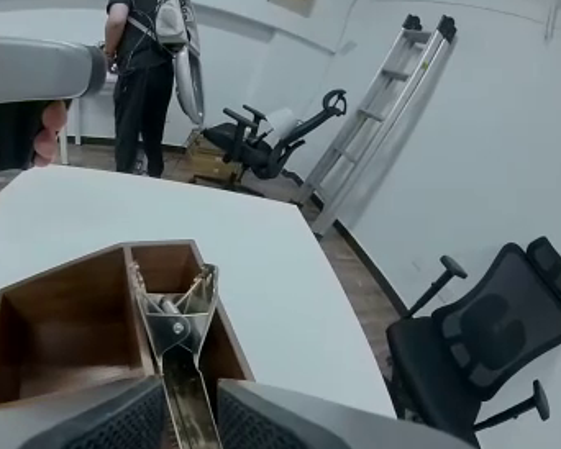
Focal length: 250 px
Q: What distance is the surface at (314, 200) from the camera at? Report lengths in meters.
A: 8.53 m.
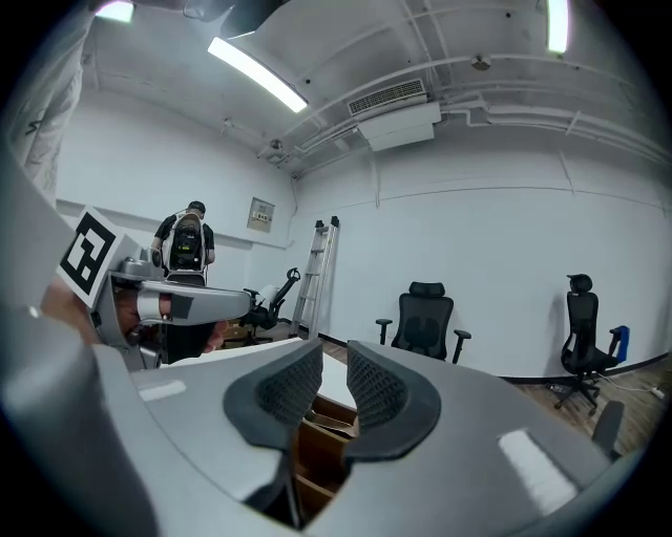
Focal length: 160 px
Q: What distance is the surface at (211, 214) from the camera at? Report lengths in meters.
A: 6.53 m.
